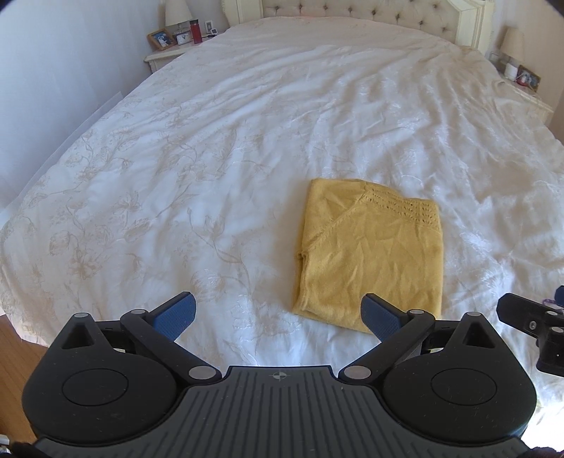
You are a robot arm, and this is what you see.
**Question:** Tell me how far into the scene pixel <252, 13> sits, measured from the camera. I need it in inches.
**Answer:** Measured from the camera, pixel <252, 13> is 51.4 inches away.

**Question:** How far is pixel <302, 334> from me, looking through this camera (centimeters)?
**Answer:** The camera is separated from pixel <302, 334> by 31.5 centimeters.

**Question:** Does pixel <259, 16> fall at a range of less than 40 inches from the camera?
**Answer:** No.

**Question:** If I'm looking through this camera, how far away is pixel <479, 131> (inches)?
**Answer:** The distance between the lens and pixel <479, 131> is 20.9 inches.

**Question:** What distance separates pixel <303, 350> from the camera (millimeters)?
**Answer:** The camera sees pixel <303, 350> at a depth of 304 millimeters.

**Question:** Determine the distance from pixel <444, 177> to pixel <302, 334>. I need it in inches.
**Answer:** The real-world distance between pixel <444, 177> and pixel <302, 334> is approximately 16.2 inches.

